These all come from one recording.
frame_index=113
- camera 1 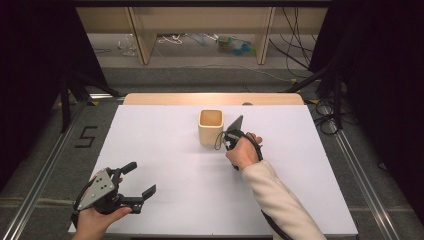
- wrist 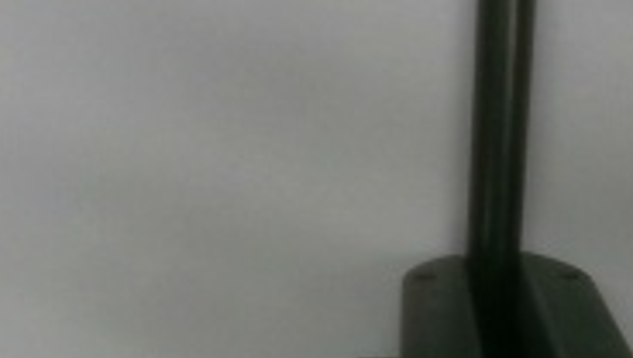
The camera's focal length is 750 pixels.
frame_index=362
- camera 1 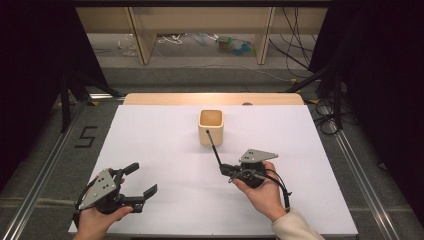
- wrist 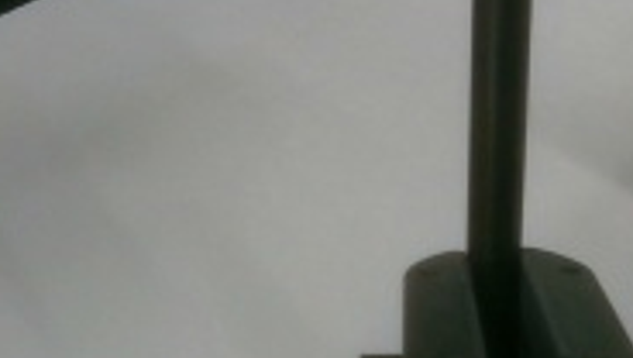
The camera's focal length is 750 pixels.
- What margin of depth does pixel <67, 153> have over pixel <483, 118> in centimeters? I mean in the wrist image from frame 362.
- about 25.4 cm
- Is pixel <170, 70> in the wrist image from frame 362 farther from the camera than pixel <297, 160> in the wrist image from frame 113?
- yes
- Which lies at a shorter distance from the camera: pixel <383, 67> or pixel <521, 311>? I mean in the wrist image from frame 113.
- pixel <521, 311>
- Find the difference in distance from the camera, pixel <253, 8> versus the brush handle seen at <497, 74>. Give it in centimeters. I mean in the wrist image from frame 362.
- about 30.7 cm
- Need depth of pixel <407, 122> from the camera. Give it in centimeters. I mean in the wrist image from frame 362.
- about 29.1 cm
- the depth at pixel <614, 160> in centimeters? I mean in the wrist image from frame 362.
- about 24.5 cm
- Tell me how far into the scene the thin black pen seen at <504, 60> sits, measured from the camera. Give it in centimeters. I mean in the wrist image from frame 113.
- about 10.6 cm
